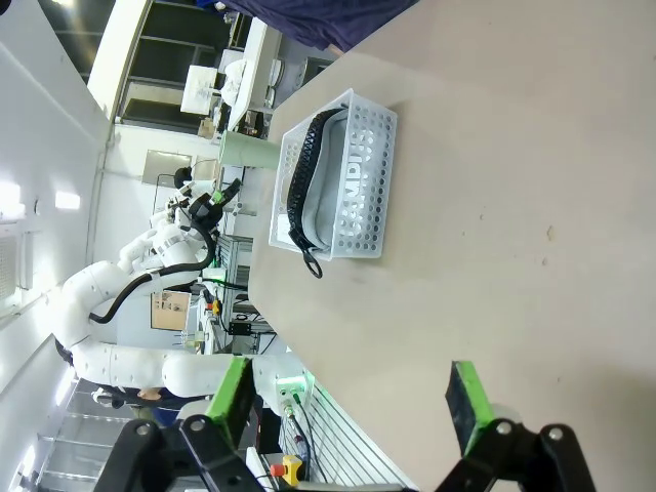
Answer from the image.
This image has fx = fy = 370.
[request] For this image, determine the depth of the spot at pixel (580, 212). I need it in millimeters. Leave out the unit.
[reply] 224
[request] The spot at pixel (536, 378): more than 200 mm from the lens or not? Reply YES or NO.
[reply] YES.
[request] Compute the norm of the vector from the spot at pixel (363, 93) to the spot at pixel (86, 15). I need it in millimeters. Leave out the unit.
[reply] 5324
